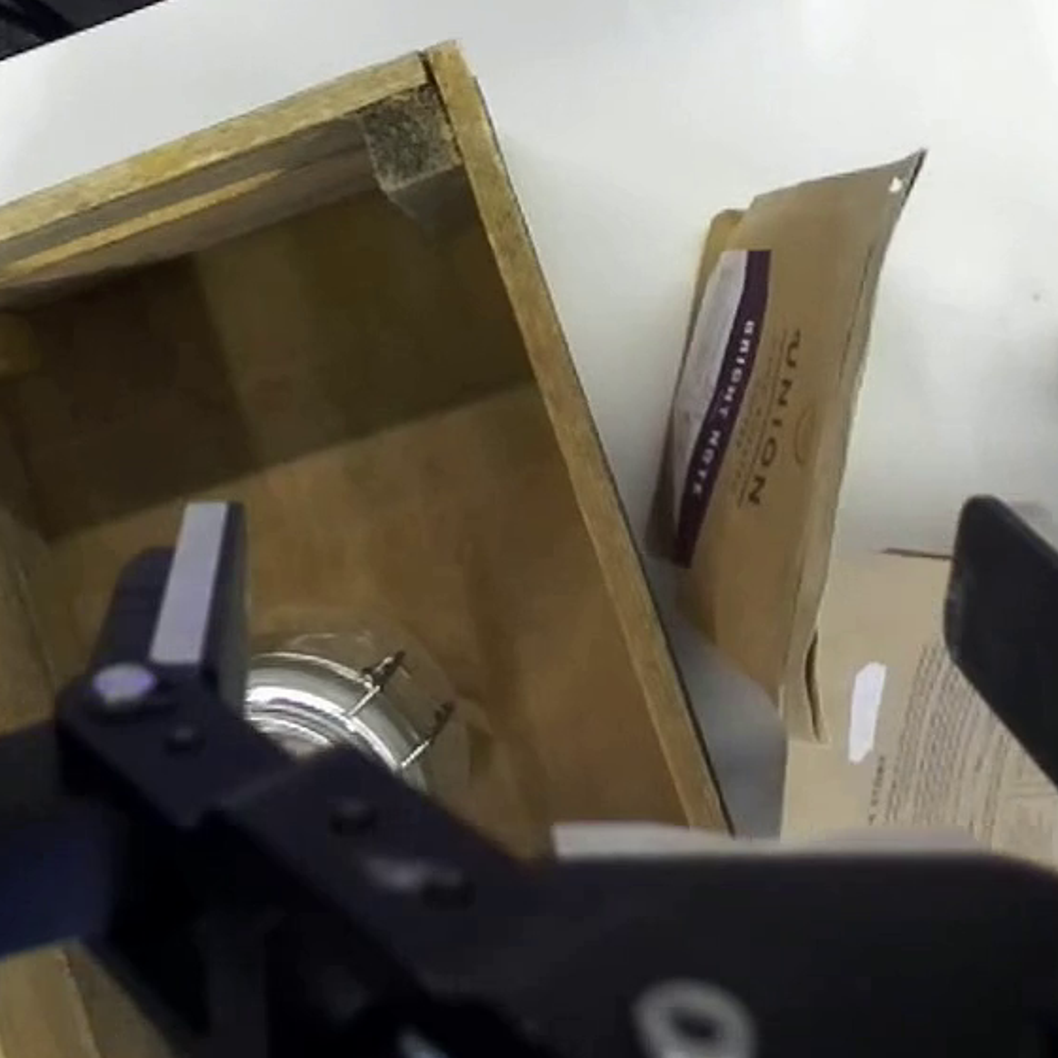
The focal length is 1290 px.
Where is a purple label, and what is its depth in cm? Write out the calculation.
Position in the image: (720, 407)
Edges: (672, 553), (768, 257)
Size in pixels = √((768 - 672)² + (553 - 257)²) = 311 px
Real size ≈ 9.5 cm
Depth = focal length · real size / size in pixels = 1290 · 9.5 / 311 = 39.4 cm
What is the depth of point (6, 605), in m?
0.45
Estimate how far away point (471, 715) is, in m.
0.47
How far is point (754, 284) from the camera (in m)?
0.38
